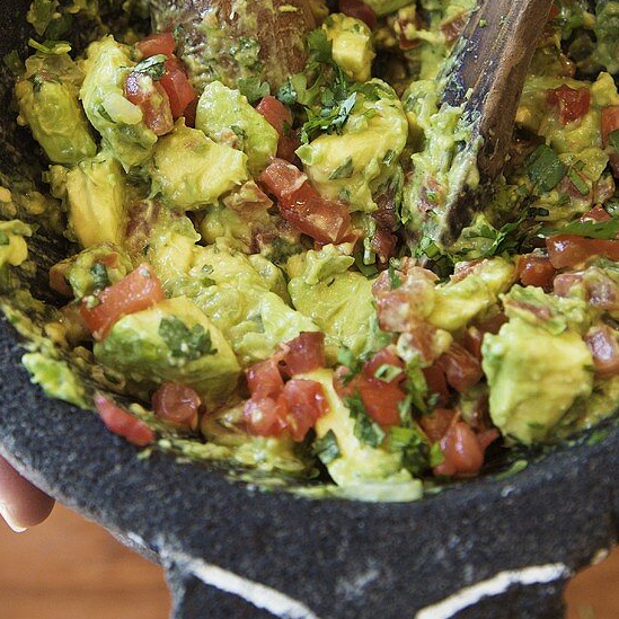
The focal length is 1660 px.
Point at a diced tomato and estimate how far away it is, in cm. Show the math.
Pixel: (306, 204)
Edges: (266, 167), (345, 239)
Size in pixels = sqrt((345 - 266)^2 + (239 - 167)^2) = 107 px
Actual size ≈ 2.9 cm
Distance = focal length * actual size / size in pixels = 1660 * 2.9 / 107 = 45.0 cm
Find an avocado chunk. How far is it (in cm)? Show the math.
Pixel: (169, 351)
Edges: (95, 343), (238, 364)
Size in pixels = sqrt((238 - 95)^2 + (364 - 343)^2) = 145 px
Actual size ≈ 3.6 cm
Distance = focal length * actual size / size in pixels = 1660 * 3.6 / 145 = 41.2 cm
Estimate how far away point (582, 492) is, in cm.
38.4
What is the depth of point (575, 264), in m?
0.436
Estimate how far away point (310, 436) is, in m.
0.420
